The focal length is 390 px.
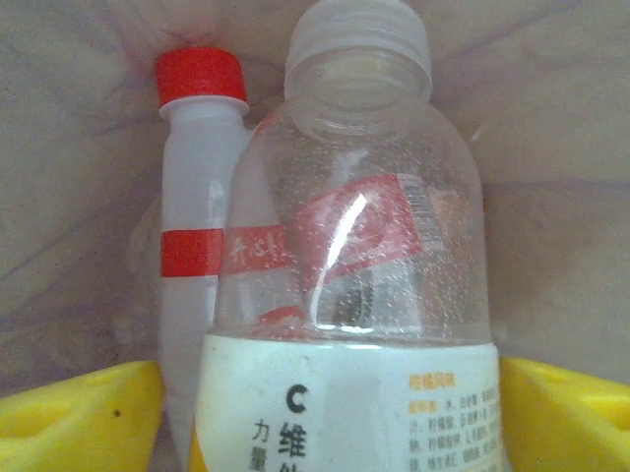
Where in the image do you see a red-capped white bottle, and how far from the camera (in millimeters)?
[197, 197], 123 millimeters

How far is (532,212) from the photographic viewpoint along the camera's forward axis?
17.4 cm

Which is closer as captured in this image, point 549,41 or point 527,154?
point 549,41

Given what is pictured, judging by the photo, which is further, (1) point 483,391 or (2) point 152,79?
(2) point 152,79

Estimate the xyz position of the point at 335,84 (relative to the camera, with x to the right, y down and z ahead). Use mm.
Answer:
(4, -41, 103)

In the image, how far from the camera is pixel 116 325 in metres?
0.222

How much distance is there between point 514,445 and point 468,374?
32 mm

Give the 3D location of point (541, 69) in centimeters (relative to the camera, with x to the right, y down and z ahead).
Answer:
(7.3, -5.5, 12.5)

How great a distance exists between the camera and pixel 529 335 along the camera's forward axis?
19.2 cm

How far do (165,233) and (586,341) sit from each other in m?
0.172

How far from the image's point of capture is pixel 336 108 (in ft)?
0.327

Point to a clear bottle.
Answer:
[359, 246]

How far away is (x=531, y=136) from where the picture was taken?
0.492 ft

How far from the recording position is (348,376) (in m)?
0.062

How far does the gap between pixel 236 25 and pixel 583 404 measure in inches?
5.37

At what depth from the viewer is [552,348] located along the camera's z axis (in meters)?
0.178

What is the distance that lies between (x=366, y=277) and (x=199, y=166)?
0.247 ft

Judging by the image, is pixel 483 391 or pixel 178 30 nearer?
pixel 483 391

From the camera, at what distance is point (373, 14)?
0.103 meters
